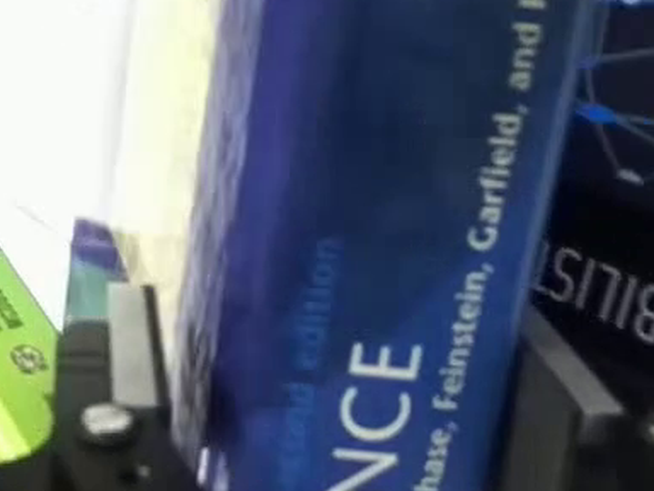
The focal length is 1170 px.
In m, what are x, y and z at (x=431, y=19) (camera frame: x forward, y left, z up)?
(0.135, -0.011, 0.025)

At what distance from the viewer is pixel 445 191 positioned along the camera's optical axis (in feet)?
0.468

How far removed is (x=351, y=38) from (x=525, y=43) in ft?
0.065

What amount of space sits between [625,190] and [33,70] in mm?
240

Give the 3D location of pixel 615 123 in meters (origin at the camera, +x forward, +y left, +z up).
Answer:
(0.240, -0.054, 0.024)

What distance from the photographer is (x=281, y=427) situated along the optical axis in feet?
0.486

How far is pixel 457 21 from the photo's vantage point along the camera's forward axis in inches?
5.36

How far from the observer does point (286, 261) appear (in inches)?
5.55

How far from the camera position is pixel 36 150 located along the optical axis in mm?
420

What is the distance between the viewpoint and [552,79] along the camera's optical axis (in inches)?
5.55

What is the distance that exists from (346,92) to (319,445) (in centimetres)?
4.5

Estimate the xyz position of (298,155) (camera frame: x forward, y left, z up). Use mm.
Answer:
(137, 4, 10)

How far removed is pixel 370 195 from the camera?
0.462 feet

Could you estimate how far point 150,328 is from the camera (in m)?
0.148

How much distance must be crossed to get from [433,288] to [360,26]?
34mm

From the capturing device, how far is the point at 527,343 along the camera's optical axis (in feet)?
0.511
